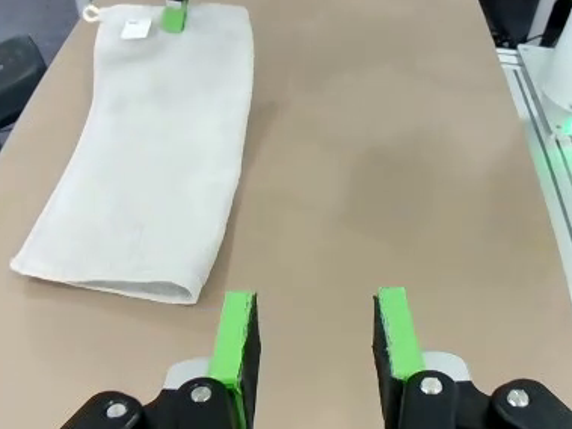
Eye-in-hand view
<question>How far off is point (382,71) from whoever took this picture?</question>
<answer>65.4 centimeters</answer>
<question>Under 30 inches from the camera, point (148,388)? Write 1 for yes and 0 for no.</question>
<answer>1</answer>
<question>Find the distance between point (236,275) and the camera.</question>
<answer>47.5 centimeters</answer>
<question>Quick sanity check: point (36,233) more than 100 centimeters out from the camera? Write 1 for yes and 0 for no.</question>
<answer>0</answer>
